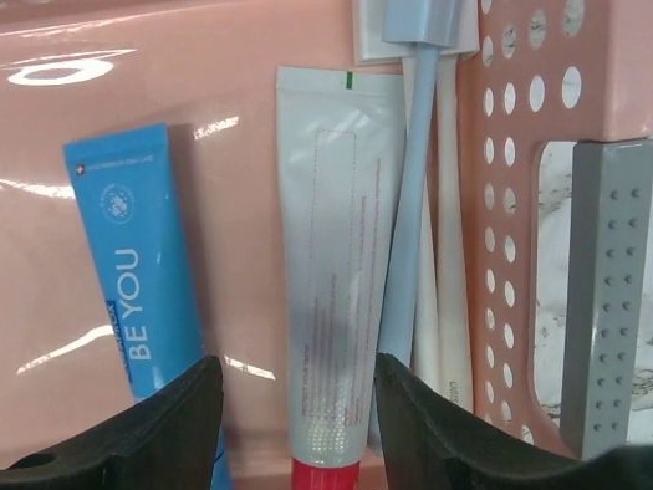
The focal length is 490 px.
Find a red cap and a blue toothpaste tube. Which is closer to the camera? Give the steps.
Red cap: pixel (320, 488), depth: about 18.5 cm
Blue toothpaste tube: pixel (121, 171), depth: about 16.4 cm
Depths: 16.4 < 18.5
Closer to the camera: blue toothpaste tube
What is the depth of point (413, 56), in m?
0.148
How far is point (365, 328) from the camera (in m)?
0.177
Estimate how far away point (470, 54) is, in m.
0.147
